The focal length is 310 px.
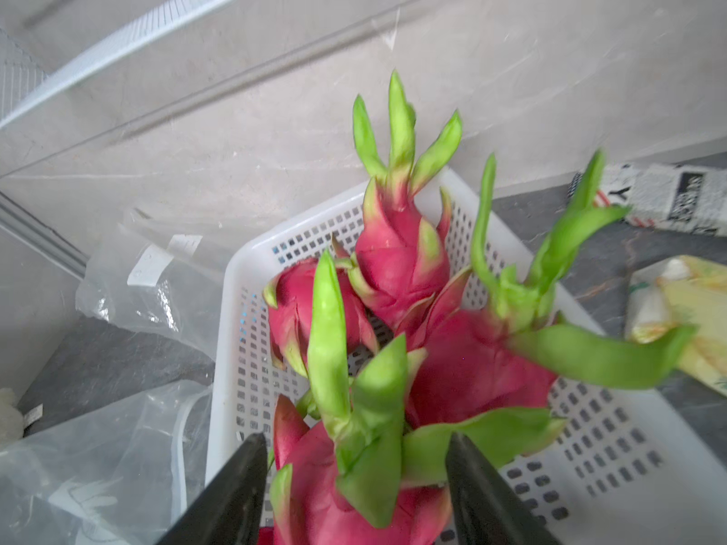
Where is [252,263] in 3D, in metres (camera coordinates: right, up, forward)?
(-0.125, 0.009, 0.345)

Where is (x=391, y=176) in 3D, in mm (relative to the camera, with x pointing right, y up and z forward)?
(26, 83, 283)

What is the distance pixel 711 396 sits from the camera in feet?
0.76

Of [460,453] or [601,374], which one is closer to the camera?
[460,453]

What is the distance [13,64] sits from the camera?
1.119 feet

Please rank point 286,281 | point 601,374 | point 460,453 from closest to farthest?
1. point 460,453
2. point 601,374
3. point 286,281

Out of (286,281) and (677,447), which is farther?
(286,281)

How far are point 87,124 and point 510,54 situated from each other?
566 mm

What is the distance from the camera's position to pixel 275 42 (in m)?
0.34

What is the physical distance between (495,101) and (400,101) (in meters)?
0.18

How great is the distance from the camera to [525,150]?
39.6cm

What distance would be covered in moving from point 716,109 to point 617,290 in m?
0.24

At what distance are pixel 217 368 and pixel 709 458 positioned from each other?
1.015 feet

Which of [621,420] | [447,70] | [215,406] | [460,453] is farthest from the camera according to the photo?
[447,70]

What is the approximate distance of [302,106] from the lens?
383 mm

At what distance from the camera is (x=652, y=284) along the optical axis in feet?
0.88

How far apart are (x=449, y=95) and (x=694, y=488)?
362 mm

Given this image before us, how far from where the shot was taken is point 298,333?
0.27m

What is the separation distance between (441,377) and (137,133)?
51.0 cm

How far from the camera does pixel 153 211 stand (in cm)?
54.8

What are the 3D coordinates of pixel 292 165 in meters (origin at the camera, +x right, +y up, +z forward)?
(-0.103, 0.146, 0.444)

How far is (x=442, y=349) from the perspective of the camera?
198mm

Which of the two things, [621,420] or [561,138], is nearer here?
[621,420]
